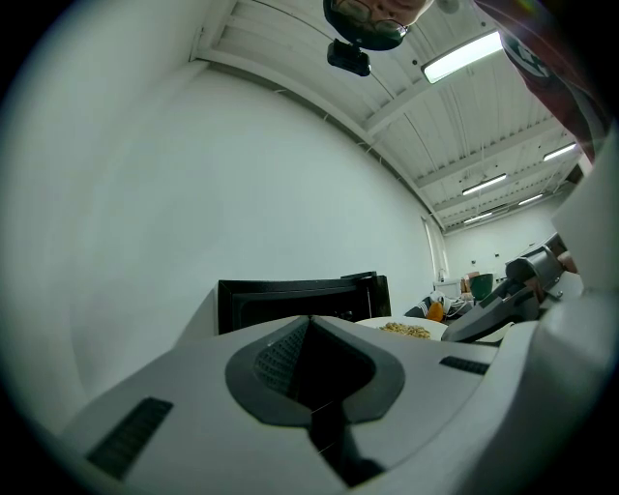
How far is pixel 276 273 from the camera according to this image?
0.687 metres

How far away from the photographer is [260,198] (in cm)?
74.5

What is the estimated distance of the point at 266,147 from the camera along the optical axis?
868 millimetres

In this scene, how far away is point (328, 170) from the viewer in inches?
47.56

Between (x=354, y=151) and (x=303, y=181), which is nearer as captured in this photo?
(x=303, y=181)

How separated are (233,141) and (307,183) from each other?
22.05 inches

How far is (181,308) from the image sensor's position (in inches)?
16.21

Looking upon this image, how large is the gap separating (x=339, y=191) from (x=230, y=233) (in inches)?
37.77

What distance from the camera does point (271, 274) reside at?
0.672 meters

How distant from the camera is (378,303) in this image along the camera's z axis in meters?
0.380

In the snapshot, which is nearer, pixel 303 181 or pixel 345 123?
pixel 303 181

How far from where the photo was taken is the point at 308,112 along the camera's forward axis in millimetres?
1417

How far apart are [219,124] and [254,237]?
81.0 cm

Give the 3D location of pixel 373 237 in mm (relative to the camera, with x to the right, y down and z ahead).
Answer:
(609, -92, 1311)

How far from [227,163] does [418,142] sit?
329.0 centimetres

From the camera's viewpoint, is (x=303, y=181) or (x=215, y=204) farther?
(x=303, y=181)

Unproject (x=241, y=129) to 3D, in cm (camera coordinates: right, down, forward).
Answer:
(-46.0, -80.2, 77.7)
